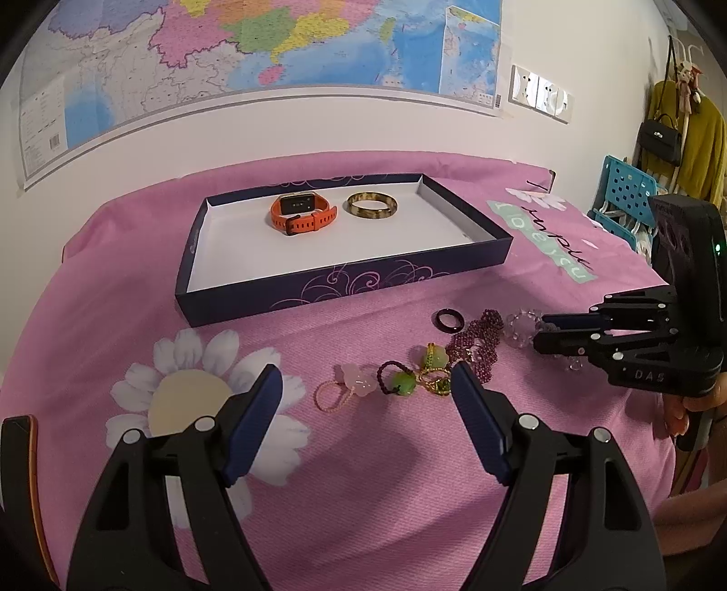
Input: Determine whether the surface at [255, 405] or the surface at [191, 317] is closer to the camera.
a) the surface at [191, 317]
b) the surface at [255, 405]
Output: b
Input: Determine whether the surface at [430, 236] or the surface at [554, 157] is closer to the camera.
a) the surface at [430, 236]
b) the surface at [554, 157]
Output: a
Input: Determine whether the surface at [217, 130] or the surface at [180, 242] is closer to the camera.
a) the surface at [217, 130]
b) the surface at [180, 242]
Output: b
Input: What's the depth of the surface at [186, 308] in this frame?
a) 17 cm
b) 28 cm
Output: a
